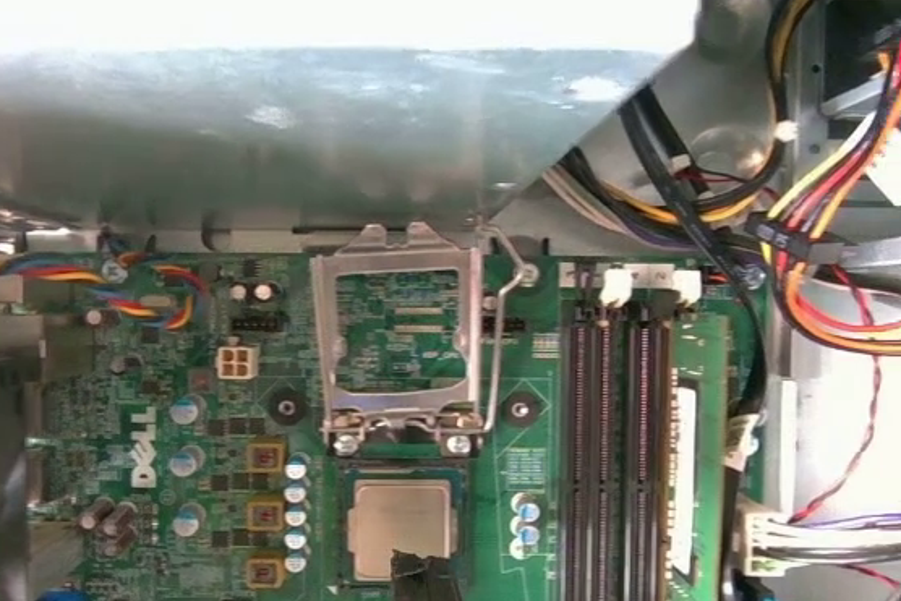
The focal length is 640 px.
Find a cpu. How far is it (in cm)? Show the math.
Pixel: (399, 522)
Endpoints: (349, 530), (457, 530)
Span in pixels = 457 - 349 = 108 px
Physical span ≈ 3.4 cm
Depth = focal length · physical span / span in pixels = 640 · 3.4 / 108 = 20.1 cm
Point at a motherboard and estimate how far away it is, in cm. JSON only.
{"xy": [98, 404], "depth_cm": 20.6}
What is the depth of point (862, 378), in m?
0.211
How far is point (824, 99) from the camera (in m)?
0.206
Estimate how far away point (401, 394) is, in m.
0.200
